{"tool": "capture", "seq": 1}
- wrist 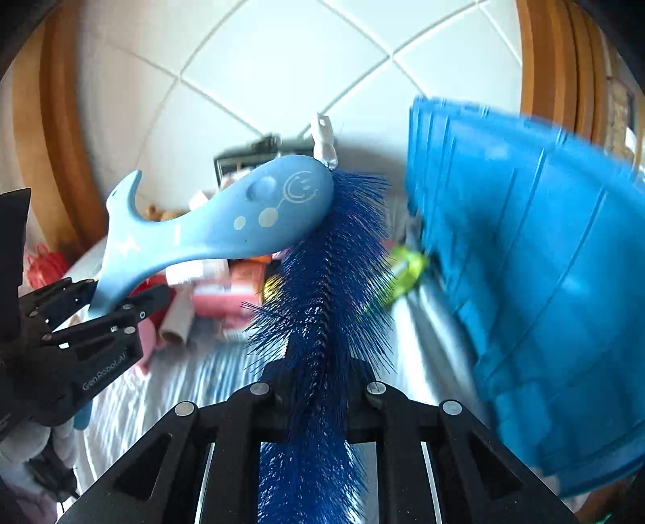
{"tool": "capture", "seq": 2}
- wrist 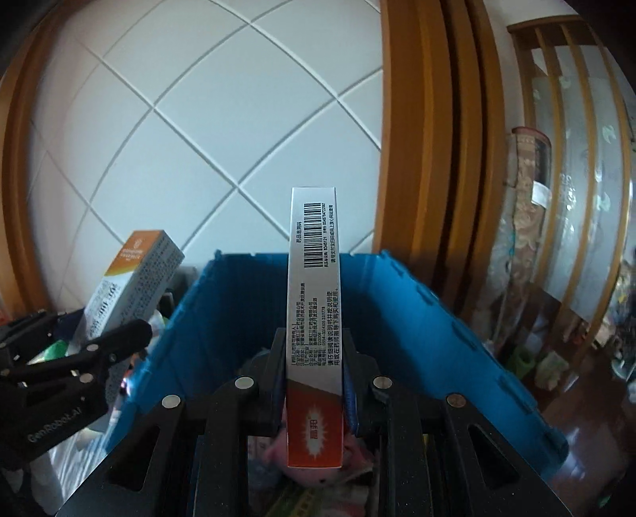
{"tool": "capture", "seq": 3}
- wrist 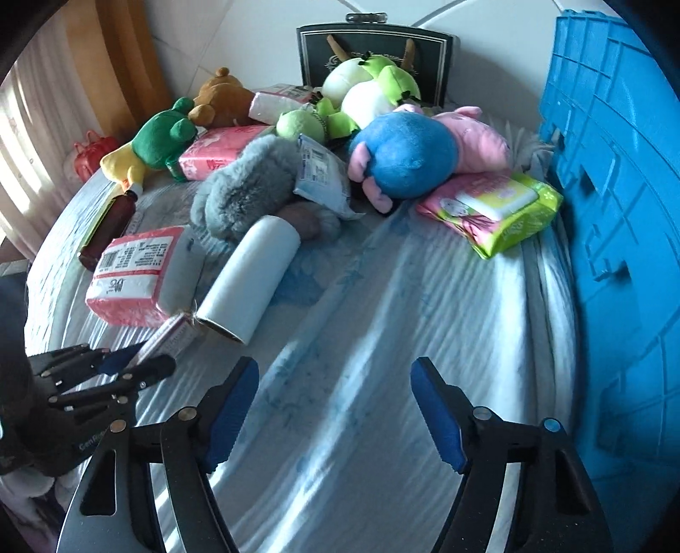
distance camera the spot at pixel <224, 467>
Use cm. 16.1 centimeters.
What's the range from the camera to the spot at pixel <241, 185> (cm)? 21.0 centimeters.
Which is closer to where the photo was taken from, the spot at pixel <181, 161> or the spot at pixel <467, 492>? The spot at pixel <467, 492>.
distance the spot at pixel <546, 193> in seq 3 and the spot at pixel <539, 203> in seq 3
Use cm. 2.2 centimeters.
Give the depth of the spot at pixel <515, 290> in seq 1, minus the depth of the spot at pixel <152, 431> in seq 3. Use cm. 11.5 centimeters.
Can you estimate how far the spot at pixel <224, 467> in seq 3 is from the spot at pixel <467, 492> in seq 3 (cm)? 19.5 centimeters.
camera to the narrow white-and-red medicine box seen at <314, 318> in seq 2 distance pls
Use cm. 10.2 centimeters.
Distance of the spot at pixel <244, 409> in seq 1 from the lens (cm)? 6.4 centimeters.
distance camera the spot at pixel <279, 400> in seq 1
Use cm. 7.5 centimeters.
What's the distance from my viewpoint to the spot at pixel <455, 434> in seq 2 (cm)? 4.7 centimeters.
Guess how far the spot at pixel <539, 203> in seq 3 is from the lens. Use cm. 20.4 centimeters.
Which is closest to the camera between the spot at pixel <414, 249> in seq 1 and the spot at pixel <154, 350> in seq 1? The spot at pixel <154, 350> in seq 1.
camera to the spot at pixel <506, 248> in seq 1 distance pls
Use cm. 19.0 centimeters.
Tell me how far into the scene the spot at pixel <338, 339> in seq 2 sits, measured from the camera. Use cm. 9.9 centimeters.
